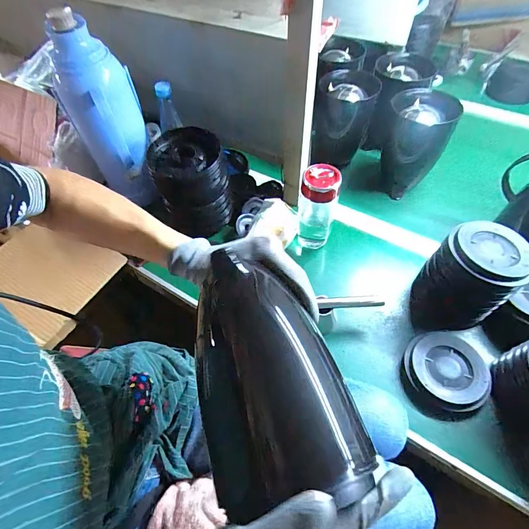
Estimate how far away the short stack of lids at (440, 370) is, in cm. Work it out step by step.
Opposite edges: (399, 376), (491, 376)
Physical size: about 14.5 cm
Apparent size = 491 - 399 = 92 px
Focal length: about 330 px
Depth = focal length * physical size / apparent size = 330 * 14.5 / 92 = 52.0 cm
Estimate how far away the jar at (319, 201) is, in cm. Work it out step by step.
Opposite edges: (326, 163), (306, 248)
Physical size: about 16.6 cm
Apparent size = sqrt((326 - 306)^2 + (248 - 163)^2) = 87 px
Depth = focal length * physical size / apparent size = 330 * 16.6 / 87 = 63.0 cm
